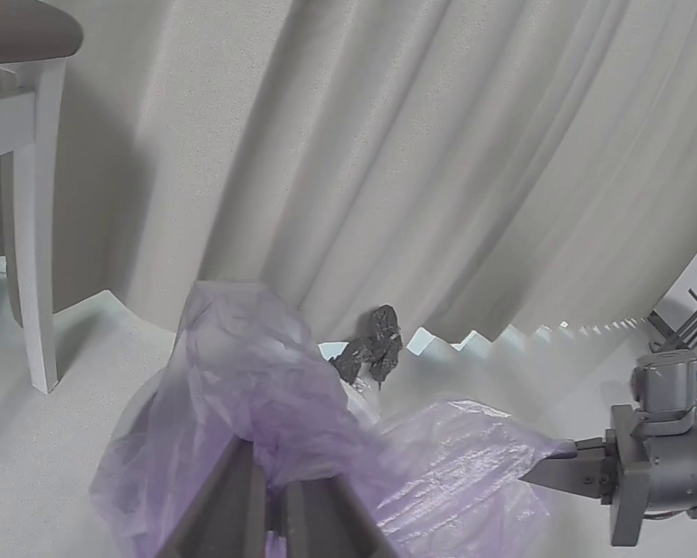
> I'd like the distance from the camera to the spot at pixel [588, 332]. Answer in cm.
156.8cm.
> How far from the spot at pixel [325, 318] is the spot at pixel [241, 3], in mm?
489mm.
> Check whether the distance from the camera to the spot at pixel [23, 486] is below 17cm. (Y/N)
N.
